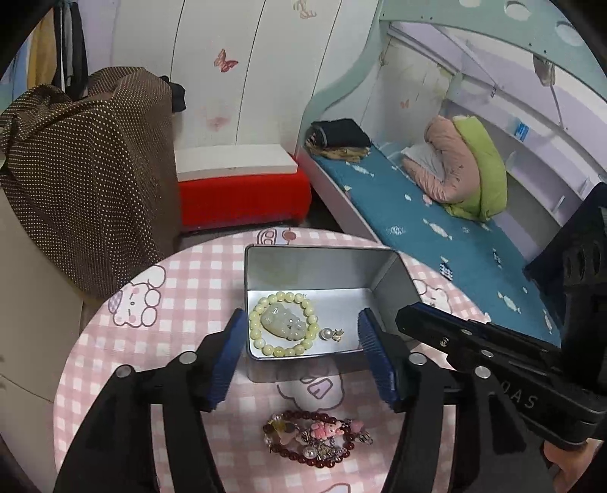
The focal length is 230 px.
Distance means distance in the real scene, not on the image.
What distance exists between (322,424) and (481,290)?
0.939m

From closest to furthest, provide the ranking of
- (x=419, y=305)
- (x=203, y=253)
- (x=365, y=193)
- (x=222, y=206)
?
1. (x=419, y=305)
2. (x=203, y=253)
3. (x=365, y=193)
4. (x=222, y=206)

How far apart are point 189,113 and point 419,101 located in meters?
1.592

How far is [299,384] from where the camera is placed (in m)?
0.181

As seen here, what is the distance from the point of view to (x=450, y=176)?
3.556ft

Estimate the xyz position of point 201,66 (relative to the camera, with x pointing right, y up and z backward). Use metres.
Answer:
(-0.521, 0.942, -0.813)

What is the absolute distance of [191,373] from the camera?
67 mm

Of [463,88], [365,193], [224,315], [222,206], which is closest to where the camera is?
[224,315]

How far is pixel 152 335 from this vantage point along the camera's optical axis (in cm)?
17.6

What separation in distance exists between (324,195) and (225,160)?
21.15 inches

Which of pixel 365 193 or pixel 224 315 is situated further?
pixel 365 193

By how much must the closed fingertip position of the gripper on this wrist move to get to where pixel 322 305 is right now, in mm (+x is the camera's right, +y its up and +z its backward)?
(19, -19, -110)

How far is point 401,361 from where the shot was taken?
7.5cm

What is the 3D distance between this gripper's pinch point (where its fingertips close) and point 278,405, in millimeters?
99

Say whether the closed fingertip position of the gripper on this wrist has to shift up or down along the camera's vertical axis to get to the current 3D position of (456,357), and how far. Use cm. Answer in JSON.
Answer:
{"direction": "down", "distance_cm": 1.8}

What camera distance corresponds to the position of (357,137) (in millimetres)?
1195

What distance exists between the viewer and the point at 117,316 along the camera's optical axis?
174 mm

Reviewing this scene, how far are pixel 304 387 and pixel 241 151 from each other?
1.249 m

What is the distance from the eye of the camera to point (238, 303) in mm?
223

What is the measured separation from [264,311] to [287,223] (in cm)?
121.7

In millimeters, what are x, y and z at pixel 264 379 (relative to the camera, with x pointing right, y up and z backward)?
(-32, -100, -167)

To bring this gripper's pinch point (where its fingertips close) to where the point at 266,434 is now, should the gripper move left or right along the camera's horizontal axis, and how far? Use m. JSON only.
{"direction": "left", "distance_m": 0.030}

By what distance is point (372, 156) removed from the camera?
1.411m

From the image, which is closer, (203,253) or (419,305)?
(419,305)

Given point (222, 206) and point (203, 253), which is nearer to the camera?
point (203, 253)

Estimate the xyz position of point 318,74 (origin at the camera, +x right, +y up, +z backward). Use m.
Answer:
(0.076, 1.031, -1.063)

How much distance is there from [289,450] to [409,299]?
6.62 inches
